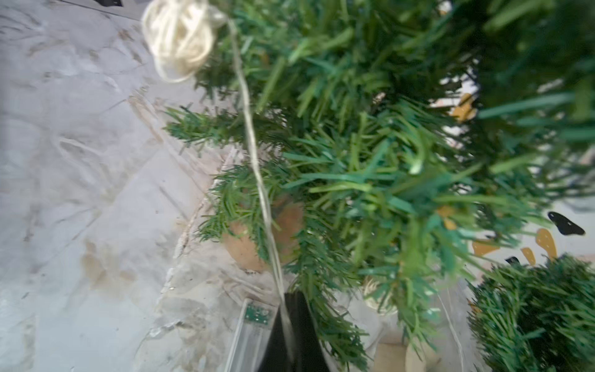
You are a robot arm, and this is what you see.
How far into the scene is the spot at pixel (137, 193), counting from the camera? 24.3cm
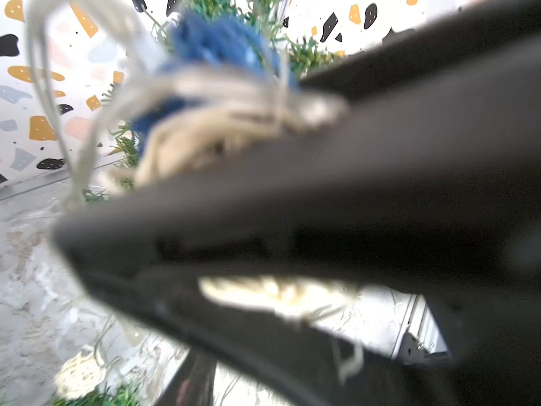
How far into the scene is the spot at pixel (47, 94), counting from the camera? 37.2cm
